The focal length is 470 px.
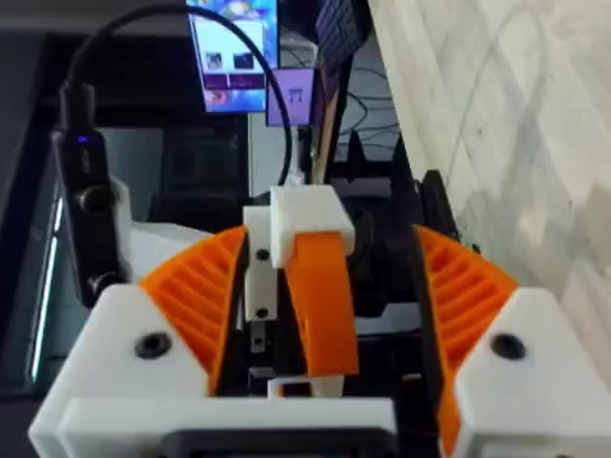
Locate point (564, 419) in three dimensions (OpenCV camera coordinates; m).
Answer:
(0.063, 0.046, 0.111)

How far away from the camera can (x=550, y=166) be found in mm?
301

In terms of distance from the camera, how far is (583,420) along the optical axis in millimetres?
111

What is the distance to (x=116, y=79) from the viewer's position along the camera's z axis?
8.850 feet

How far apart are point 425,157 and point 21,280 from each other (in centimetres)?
260.6

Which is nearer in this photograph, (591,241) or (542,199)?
(591,241)

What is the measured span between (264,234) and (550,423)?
17.6cm

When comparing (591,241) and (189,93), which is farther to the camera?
(189,93)

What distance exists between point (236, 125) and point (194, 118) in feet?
0.809

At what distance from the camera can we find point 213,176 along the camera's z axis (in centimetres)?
280.9

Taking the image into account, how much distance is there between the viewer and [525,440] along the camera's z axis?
10.5 centimetres

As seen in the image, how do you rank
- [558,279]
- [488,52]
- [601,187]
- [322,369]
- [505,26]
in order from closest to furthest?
[322,369]
[601,187]
[558,279]
[505,26]
[488,52]

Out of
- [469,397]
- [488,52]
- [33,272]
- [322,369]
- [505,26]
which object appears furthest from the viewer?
[33,272]

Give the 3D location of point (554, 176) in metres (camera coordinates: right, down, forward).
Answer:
(0.162, -0.034, 0.296)

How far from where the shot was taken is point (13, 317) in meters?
2.404

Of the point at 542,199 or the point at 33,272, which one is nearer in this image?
the point at 542,199

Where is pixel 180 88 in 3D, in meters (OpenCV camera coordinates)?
(-0.728, -0.821, 2.728)

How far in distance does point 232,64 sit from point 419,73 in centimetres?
151.8

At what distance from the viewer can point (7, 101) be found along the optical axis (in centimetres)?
250.2

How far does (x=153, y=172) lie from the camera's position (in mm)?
2933

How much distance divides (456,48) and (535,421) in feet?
1.334

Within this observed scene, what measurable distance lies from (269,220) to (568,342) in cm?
16.2

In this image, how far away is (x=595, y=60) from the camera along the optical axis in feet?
0.842
